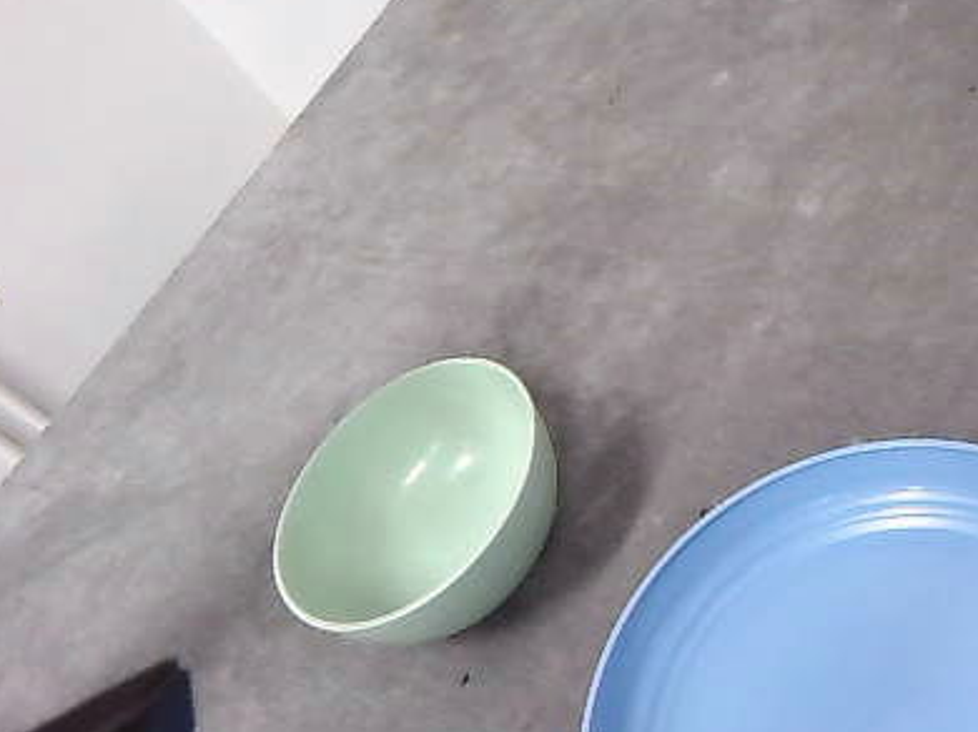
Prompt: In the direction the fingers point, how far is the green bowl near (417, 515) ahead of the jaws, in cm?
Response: 39.0 cm

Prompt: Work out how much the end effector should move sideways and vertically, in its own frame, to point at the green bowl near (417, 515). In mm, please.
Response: Left: 92 mm, down: 168 mm

